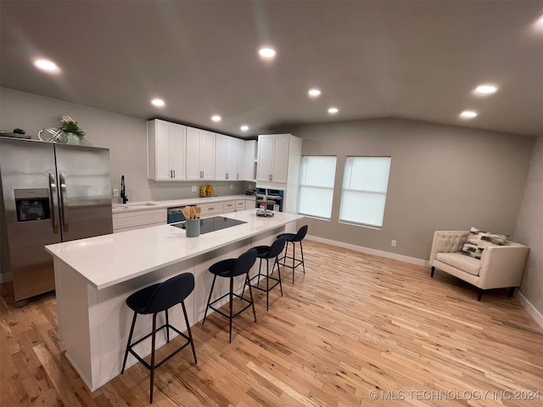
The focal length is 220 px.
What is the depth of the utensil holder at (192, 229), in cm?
212.5
